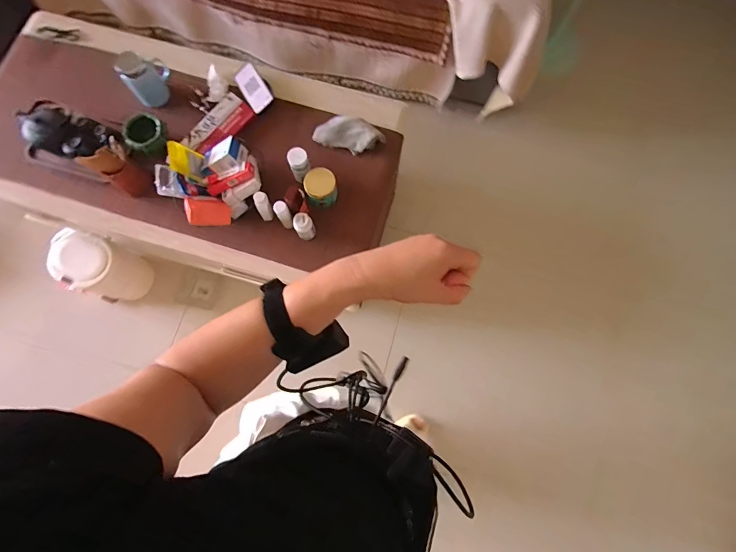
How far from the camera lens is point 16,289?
1.45 metres

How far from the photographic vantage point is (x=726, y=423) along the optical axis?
1359 millimetres

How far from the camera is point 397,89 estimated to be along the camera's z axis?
142.3 cm

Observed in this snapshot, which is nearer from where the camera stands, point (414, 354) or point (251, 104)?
point (251, 104)

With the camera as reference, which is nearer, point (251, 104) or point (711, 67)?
point (251, 104)

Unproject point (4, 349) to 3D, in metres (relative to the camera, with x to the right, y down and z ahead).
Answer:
(-1.409, 0.287, 1.412)

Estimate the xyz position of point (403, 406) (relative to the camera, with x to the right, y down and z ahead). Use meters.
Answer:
(0.134, 0.495, 1.387)

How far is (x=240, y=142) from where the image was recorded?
0.98 meters

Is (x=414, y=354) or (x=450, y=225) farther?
(x=450, y=225)

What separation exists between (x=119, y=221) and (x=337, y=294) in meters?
1.10

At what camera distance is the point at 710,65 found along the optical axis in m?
1.84

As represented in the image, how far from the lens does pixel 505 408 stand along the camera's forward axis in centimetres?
136.3

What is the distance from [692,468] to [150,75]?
7.558 ft

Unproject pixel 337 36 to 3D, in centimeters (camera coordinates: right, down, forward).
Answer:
(-11.3, -87.4, 133.1)

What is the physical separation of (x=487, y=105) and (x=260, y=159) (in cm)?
88.2

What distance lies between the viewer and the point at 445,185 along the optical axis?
179.2 centimetres

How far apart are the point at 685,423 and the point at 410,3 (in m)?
1.93

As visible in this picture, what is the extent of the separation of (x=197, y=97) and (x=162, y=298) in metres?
0.78

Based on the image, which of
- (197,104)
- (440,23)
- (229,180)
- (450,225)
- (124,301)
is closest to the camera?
(229,180)

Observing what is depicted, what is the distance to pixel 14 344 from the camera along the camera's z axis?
4.662 ft

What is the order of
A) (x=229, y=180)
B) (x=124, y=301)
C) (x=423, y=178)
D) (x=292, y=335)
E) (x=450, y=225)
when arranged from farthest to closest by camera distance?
1. (x=450, y=225)
2. (x=423, y=178)
3. (x=124, y=301)
4. (x=229, y=180)
5. (x=292, y=335)

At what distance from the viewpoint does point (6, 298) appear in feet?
4.71

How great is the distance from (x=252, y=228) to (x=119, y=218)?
47.0 centimetres
